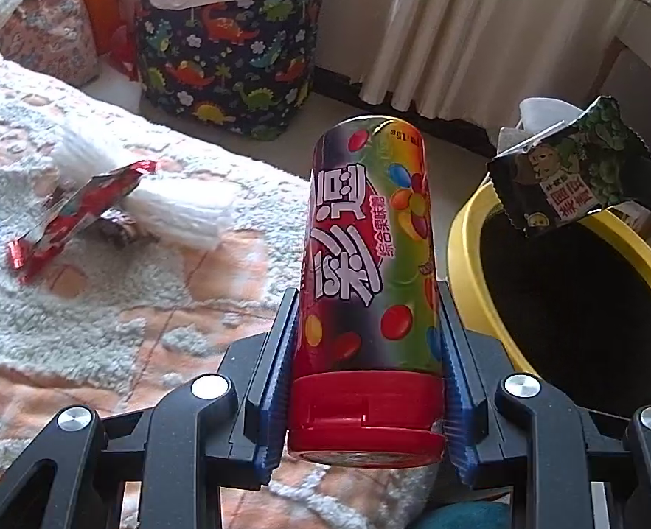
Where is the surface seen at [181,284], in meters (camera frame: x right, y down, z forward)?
(-0.084, 0.013, 0.257)

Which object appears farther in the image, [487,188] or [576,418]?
[487,188]

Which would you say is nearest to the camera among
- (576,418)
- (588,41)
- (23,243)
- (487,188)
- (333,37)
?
(576,418)

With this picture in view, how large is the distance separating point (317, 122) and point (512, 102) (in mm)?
602

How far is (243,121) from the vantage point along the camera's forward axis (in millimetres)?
1155

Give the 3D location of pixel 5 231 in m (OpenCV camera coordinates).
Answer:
(-0.207, -0.012, 0.240)

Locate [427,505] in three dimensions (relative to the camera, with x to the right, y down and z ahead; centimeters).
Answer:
(6.2, 16.1, 26.2)

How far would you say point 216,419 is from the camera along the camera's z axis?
80mm

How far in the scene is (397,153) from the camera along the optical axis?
11.5 cm

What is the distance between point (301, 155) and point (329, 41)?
0.410 metres

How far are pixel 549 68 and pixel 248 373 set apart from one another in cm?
129.7

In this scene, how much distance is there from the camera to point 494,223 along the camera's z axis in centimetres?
35.9

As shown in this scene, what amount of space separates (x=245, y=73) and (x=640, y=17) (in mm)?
1103

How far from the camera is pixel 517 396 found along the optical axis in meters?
0.076

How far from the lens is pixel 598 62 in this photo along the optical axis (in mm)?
1061

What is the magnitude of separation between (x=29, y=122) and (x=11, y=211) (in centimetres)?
9.1

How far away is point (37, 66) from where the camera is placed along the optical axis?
39.25 inches

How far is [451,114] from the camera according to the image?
1309mm

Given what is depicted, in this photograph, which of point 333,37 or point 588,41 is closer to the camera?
point 588,41

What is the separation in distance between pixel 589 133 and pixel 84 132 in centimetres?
29.5

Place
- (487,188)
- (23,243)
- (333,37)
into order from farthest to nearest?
(333,37) > (487,188) > (23,243)

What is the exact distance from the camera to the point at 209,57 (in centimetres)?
100.3

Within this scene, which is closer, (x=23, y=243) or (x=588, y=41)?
(x=23, y=243)
